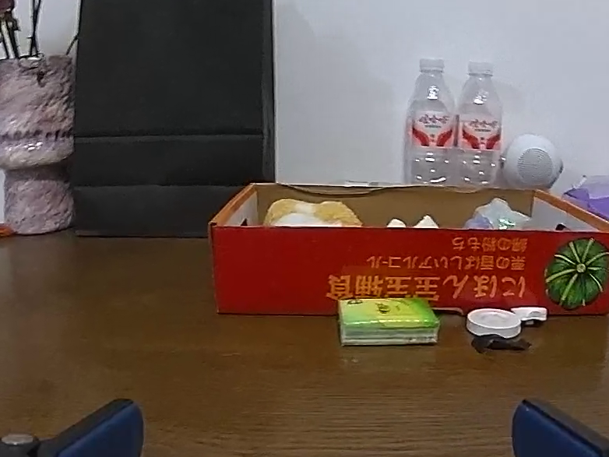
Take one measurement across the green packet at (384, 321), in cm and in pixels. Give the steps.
Real span ≈ 6.8 cm
Edges: (339, 323), (439, 320)
Apparent span = sqrt((439 - 339)^2 + (323 - 320)^2) = 100 px
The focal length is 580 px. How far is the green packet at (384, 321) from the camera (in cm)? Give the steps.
Depth = focal length * real span / apparent span = 580 * 6.8 / 100 = 39.4 cm
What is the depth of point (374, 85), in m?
0.767
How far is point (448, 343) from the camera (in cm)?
39.3
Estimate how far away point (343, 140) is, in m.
0.788
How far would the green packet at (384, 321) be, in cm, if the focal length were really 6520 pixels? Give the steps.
Depth = focal length * real span / apparent span = 6520 * 6.8 / 100 = 443.4 cm
